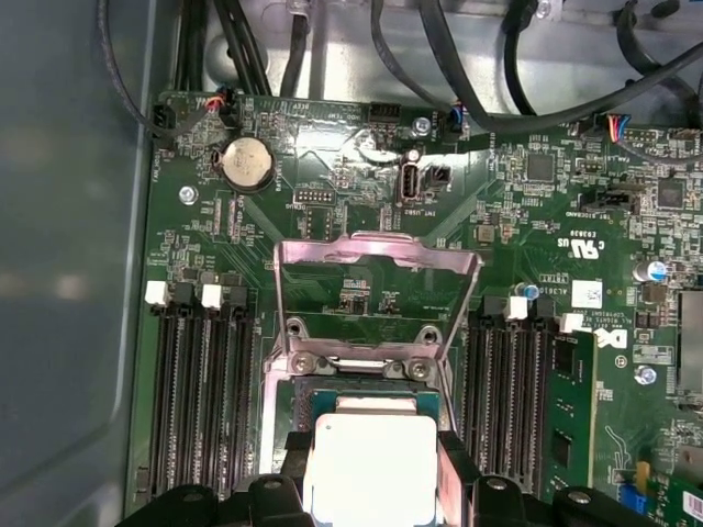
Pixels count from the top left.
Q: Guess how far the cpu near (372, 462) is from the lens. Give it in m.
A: 0.147 metres.
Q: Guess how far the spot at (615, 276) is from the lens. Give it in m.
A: 0.184 metres.
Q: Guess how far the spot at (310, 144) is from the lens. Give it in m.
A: 0.181 metres.
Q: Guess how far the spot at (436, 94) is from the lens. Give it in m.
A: 0.198 metres.
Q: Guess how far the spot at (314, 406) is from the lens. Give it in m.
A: 0.153 metres.
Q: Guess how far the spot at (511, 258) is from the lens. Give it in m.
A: 0.182 metres.
